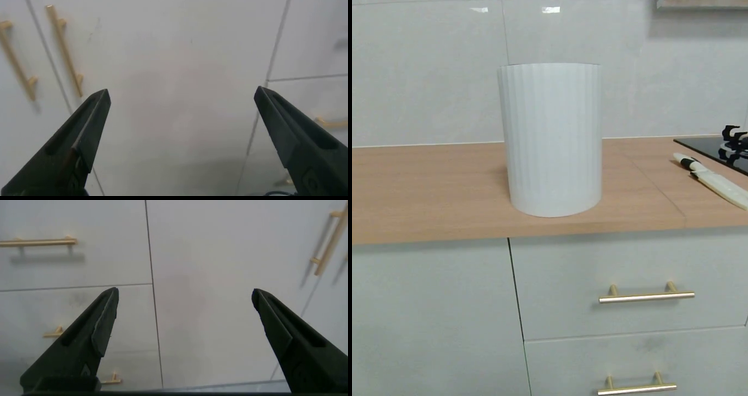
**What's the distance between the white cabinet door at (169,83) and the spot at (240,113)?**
18.1 cm

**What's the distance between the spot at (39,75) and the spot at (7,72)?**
4.8 cm

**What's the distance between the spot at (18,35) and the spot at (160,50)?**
21.2 cm

